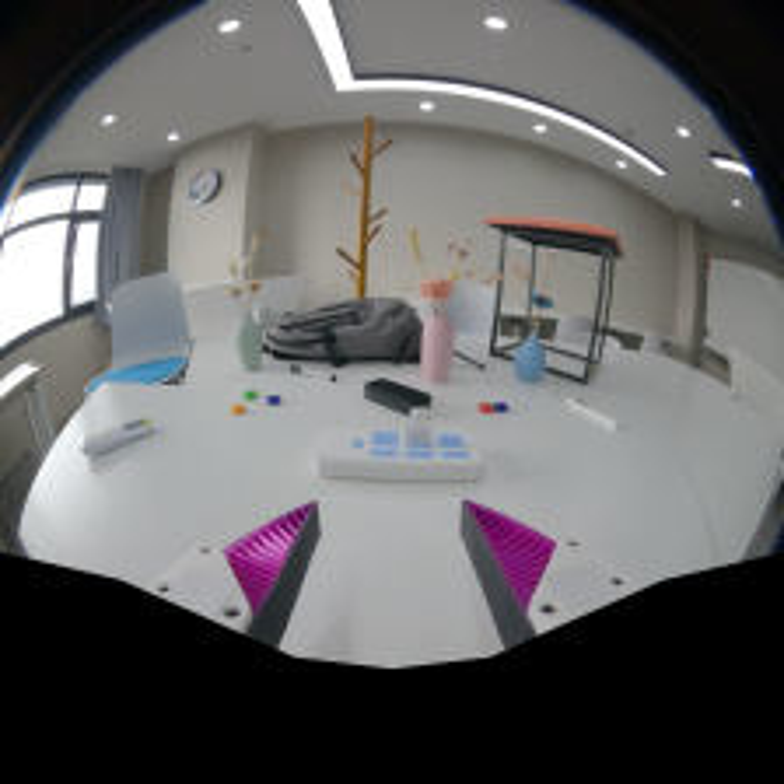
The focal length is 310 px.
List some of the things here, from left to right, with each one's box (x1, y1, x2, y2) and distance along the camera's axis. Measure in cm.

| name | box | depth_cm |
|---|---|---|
| white chair | [84, 273, 192, 392] | 101.8 |
| green vase | [234, 315, 262, 371] | 72.0 |
| white chair | [252, 276, 312, 329] | 162.8 |
| gray backpack | [266, 298, 424, 368] | 80.9 |
| white power strip | [315, 430, 483, 480] | 37.5 |
| wooden coat rack | [336, 116, 392, 298] | 126.8 |
| black case | [364, 378, 430, 416] | 57.0 |
| pink vase | [420, 315, 455, 382] | 68.1 |
| white chair | [448, 280, 497, 340] | 168.4 |
| blue vase | [514, 329, 546, 382] | 73.4 |
| white chair | [553, 315, 592, 343] | 221.0 |

